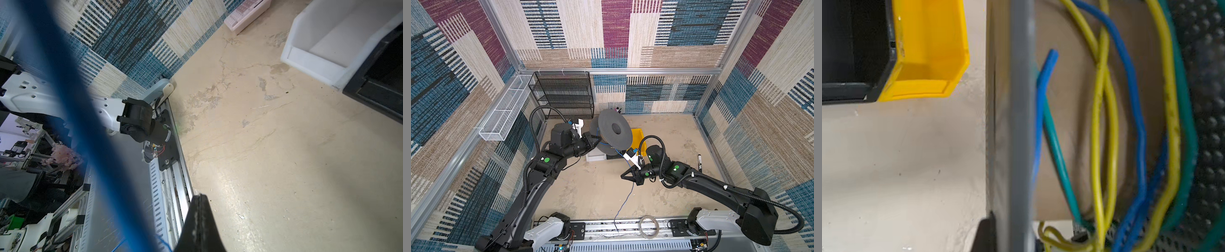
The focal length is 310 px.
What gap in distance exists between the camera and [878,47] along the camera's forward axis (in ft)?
1.158

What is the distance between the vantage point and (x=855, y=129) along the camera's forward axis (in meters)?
0.390

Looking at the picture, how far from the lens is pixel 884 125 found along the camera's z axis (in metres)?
0.423

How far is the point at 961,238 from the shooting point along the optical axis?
531 millimetres

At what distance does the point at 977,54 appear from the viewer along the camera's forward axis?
584 millimetres

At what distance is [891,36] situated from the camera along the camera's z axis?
0.345 metres

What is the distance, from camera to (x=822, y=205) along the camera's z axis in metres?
0.361

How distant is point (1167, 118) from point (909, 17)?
0.438m

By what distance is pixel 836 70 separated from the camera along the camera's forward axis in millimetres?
367

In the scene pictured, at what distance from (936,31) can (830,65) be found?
16.1 cm

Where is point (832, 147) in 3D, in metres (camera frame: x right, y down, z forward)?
(-0.223, 0.021, 0.368)

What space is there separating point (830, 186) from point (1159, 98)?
14.81 inches

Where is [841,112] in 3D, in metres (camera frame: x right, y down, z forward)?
(-0.221, -0.018, 0.377)

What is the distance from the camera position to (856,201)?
15.47 inches

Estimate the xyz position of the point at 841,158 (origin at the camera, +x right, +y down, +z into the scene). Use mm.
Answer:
(-216, 34, 378)

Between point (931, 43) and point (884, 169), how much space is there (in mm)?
185
